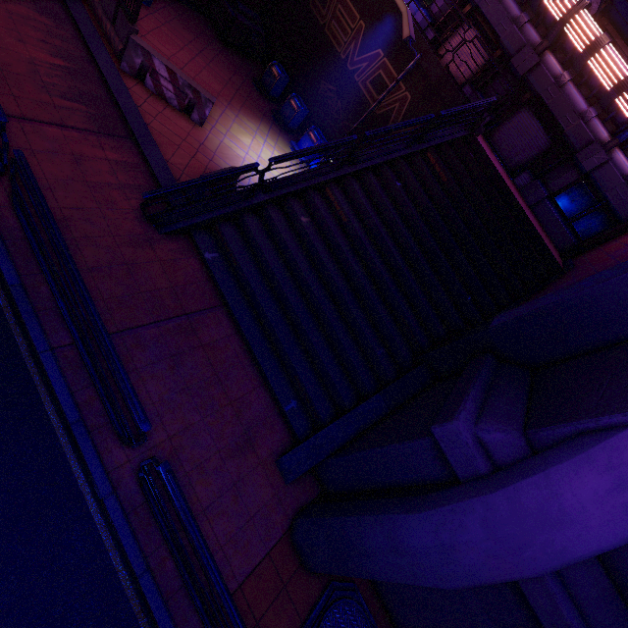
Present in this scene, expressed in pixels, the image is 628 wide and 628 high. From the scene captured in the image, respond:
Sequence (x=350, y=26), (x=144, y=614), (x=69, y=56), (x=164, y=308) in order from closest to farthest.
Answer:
(x=144, y=614) < (x=164, y=308) < (x=69, y=56) < (x=350, y=26)

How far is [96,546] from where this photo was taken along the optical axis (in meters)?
4.62

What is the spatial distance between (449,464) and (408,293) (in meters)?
5.29

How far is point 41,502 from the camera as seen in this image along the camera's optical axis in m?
4.45

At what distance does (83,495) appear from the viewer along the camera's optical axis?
477 cm

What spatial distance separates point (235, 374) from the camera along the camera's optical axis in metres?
7.18

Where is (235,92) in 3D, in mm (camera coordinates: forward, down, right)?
(12766, -8996, -3211)

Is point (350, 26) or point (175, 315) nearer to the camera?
point (175, 315)

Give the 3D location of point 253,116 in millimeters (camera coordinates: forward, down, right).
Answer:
(12930, -8142, -2485)

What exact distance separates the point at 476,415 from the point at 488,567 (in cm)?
202

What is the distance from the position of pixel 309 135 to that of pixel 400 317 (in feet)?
31.0

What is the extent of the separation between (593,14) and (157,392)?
1964 cm

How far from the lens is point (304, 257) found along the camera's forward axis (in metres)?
8.78

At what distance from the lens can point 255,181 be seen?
1099 centimetres

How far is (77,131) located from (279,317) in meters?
6.30

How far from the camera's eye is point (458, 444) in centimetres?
484

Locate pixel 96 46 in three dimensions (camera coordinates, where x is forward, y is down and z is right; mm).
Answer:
(8672, -7385, -6003)

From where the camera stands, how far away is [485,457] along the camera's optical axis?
483 centimetres

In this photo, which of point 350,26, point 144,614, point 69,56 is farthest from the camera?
point 350,26

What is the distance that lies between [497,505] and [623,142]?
53.1ft

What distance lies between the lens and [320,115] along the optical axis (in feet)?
48.8

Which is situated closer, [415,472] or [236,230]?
[415,472]

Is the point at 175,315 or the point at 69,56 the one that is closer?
the point at 175,315
